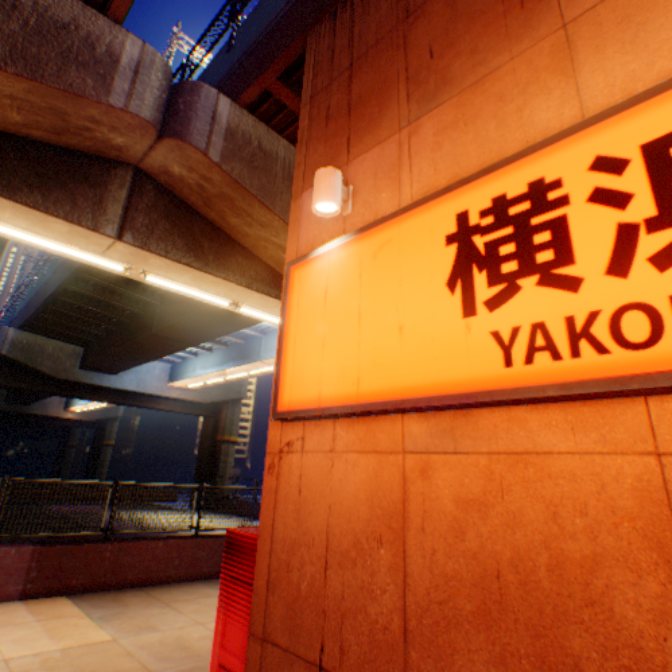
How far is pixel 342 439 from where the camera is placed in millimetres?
3713

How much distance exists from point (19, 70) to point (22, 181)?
1.68m

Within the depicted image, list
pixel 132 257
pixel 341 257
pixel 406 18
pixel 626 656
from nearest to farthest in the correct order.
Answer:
pixel 626 656
pixel 341 257
pixel 406 18
pixel 132 257

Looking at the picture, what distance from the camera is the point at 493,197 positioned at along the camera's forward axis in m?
2.96

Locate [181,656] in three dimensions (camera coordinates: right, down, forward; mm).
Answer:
(-2317, 4710, 6727)

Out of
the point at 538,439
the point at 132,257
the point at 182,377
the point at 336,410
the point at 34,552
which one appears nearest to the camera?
the point at 538,439

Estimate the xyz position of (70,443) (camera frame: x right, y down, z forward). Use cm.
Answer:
(-3676, 1462, 5964)

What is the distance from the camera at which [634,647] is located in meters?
2.12

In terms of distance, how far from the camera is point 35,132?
20.8 feet

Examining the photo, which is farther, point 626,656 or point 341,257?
point 341,257

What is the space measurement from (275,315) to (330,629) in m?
7.78

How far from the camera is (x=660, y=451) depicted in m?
2.20

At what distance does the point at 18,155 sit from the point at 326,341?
6176 millimetres

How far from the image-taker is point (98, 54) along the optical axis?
6.05 metres

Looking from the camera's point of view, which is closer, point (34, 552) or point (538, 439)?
point (538, 439)

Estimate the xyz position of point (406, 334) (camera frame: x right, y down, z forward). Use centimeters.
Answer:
(51, -2, 324)

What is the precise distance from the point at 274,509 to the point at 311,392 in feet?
3.94

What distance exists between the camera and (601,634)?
2220mm

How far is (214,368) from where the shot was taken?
2439cm

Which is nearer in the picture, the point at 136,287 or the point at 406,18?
the point at 406,18

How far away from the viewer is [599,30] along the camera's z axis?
2.88 m

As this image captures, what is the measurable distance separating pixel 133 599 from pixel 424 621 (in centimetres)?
875

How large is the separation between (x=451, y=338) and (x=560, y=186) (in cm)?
116
